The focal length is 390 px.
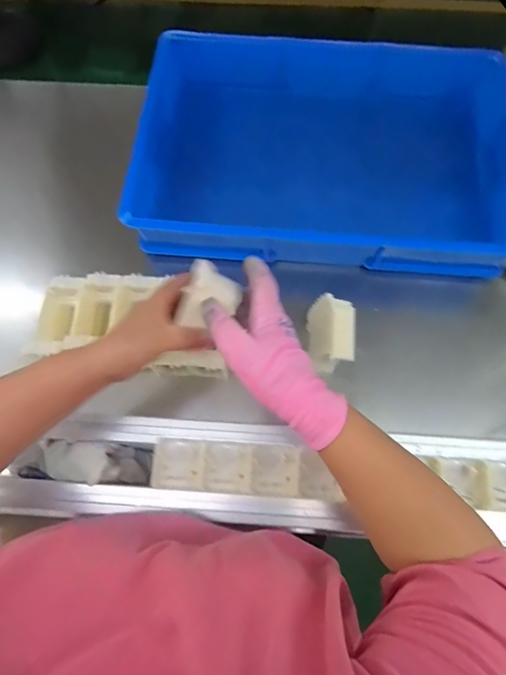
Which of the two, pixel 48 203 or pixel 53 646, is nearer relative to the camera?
pixel 53 646

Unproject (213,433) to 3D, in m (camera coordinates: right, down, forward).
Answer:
(-0.043, 0.106, 0.434)

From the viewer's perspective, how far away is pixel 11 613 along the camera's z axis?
0.228m

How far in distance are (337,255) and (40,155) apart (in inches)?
45.29

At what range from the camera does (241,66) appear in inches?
27.79

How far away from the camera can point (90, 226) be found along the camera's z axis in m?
1.592

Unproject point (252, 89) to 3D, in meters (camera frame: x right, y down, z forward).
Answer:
(0.000, -0.451, 0.721)

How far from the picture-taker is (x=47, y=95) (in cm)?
113.8

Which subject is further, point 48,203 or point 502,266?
point 48,203

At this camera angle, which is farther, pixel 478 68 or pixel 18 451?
pixel 478 68

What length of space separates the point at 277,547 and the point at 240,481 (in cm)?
11.5

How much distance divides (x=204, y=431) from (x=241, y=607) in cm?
21.3

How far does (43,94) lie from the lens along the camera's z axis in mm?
1132

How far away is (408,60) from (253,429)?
27.80 inches

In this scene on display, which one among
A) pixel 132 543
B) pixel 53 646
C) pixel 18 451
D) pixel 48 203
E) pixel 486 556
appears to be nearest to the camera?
pixel 53 646

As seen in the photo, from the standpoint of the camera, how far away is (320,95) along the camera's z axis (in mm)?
731

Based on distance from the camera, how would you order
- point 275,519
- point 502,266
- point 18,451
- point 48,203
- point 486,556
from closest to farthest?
point 486,556
point 18,451
point 275,519
point 502,266
point 48,203

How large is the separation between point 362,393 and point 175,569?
76.9cm

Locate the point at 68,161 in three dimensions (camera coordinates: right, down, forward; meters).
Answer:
(-0.625, -0.596, 1.359)

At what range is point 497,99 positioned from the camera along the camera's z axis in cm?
65.9

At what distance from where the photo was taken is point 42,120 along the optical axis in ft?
3.958

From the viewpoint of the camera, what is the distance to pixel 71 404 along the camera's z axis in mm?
356

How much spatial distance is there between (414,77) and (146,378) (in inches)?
28.13
